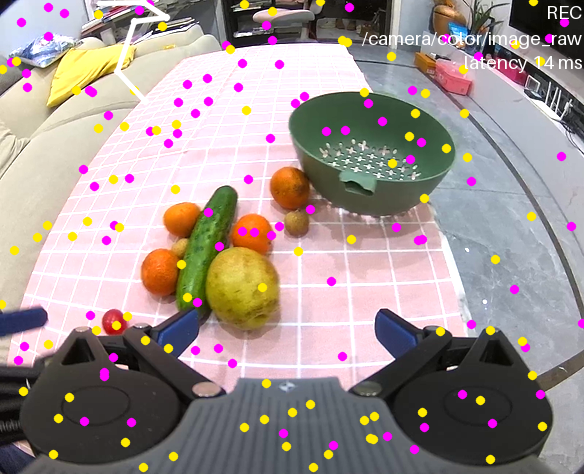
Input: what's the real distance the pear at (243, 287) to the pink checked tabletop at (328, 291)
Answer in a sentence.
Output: It's about 9.1 cm.
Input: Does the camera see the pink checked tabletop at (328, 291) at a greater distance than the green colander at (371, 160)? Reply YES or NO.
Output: NO
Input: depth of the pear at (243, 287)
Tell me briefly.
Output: 19.3 cm from the camera.
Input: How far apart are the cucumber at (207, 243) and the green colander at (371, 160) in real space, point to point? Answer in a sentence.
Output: It's about 25.2 cm.
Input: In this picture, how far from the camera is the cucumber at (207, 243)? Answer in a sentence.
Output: The cucumber at (207, 243) sits about 24.6 cm away.
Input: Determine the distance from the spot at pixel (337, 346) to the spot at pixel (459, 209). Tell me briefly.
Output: 86.6 cm
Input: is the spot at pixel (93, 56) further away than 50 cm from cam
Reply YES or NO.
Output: YES
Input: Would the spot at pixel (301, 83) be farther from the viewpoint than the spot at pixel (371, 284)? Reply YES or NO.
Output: YES
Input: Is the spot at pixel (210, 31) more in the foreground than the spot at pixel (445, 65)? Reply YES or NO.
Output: NO
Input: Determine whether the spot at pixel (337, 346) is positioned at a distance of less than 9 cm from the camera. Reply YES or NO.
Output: NO
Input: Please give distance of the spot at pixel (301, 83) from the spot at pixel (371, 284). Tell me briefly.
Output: roughly 49.4 cm
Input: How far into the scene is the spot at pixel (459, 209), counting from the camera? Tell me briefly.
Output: Estimated at 83.3 cm.
